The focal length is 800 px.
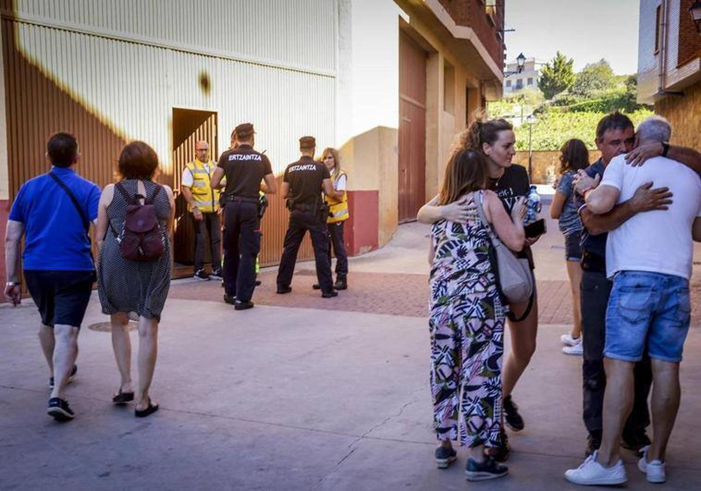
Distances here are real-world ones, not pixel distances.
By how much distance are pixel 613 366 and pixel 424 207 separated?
122 centimetres

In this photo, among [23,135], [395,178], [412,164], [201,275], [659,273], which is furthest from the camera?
[412,164]

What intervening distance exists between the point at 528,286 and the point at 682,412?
1785mm

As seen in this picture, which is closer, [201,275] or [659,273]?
[659,273]

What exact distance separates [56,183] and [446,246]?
268 centimetres

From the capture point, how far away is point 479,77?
1070 inches

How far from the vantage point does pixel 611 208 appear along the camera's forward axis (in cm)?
386

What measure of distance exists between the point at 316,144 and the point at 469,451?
32.5ft

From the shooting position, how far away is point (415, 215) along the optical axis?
19234 millimetres

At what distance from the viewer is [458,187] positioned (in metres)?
4.01

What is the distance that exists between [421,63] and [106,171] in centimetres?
1084

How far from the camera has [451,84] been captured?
23.1 metres

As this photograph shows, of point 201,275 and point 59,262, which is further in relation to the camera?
point 201,275

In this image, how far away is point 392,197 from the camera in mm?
15664

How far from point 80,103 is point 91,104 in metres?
0.16

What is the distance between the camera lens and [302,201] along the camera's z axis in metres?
9.72

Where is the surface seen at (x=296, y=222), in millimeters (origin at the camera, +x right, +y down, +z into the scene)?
(-663, -276, 9789)

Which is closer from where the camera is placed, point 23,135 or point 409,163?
point 23,135

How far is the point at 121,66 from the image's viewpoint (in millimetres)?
10445

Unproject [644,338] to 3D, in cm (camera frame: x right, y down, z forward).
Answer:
(139, 44, 378)

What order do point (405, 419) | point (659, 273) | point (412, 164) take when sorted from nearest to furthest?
point (659, 273)
point (405, 419)
point (412, 164)

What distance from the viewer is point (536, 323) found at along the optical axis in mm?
4324

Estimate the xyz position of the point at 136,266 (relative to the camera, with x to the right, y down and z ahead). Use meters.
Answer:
(-1.35, 0.13, 5.05)
